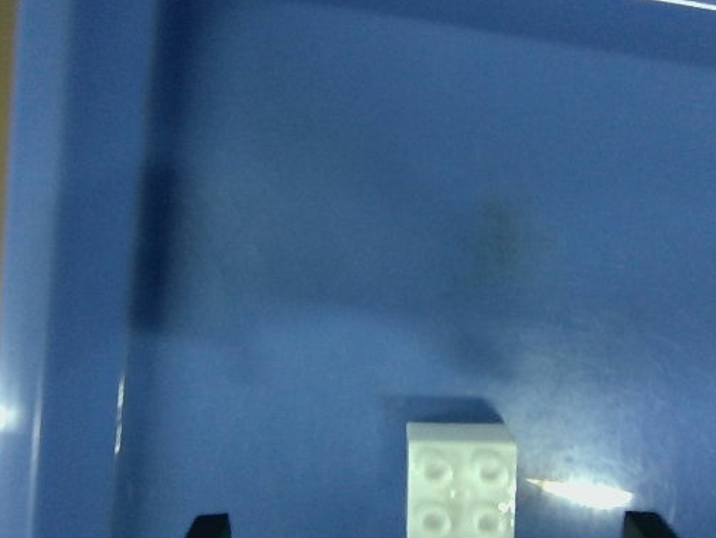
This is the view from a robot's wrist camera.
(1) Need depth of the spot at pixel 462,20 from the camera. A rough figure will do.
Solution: about 0.23 m
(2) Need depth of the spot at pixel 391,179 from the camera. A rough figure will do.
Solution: about 0.23 m
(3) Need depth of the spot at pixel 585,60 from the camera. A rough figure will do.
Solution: about 0.23 m
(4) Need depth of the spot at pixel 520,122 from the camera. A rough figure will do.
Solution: about 0.23 m
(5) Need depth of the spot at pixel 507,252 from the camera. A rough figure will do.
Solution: about 0.24 m
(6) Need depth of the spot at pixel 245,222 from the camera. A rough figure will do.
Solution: about 0.24 m
